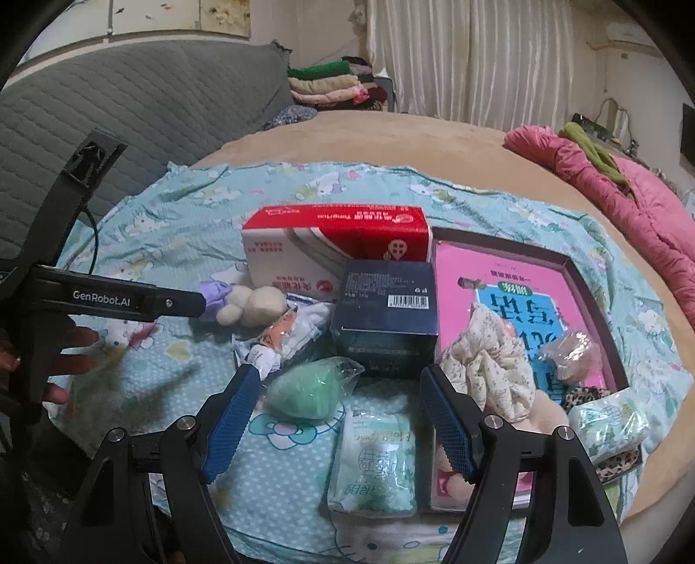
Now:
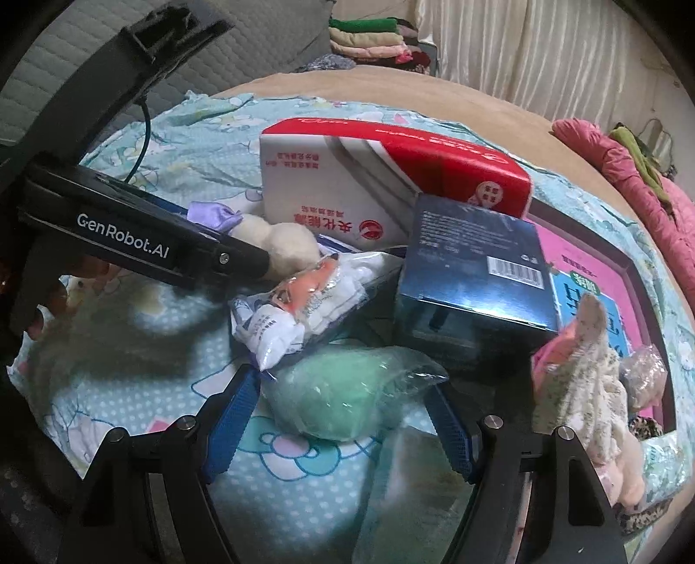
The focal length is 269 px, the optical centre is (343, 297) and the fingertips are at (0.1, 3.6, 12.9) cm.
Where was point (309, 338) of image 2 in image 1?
[283, 361]
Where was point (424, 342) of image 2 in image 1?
[359, 354]
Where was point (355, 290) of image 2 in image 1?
[310, 329]
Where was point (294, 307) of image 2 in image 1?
[274, 344]
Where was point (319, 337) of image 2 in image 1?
[290, 361]
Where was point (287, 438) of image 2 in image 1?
[283, 424]
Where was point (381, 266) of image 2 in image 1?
[325, 311]
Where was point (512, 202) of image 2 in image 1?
[417, 249]
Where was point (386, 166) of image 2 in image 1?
[324, 244]
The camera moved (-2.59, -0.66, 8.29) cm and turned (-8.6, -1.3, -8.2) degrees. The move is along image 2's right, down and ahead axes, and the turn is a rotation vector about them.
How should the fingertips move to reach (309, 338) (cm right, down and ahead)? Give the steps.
Match in image 1: (283, 361)
Lens distortion: too large to triangulate
Depth: about 12.3 cm
Right of the camera = (x - centre x) * depth / focal length = (309 - 343) * 12.3 / 269 = -1.6 cm
Down from the camera = (y - centre y) * depth / focal length = (338 - 297) * 12.3 / 269 = 1.9 cm
From the fingertips = (right, down, depth) - fingertips = (-1.6, 1.9, 12.3) - (0.1, 3.6, 12.9) = (-1.7, -1.7, -0.6) cm
If I closed now, would that point be between the fingertips? no
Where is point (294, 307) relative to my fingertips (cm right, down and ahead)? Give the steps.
Match in image 1: (274, 344)
Lens distortion: too large to triangulate
Depth: about 12.4 cm
Right of the camera = (x - centre x) * depth / focal length = (294 - 343) * 12.4 / 269 = -2.3 cm
Down from the camera = (y - centre y) * depth / focal length = (307 - 297) * 12.4 / 269 = 0.5 cm
From the fingertips = (right, down, depth) - fingertips = (-2.3, 0.5, 12.4) - (0.1, 3.6, 12.9) = (-2.4, -3.1, -0.5) cm
If I closed now, would that point be between the fingertips? no
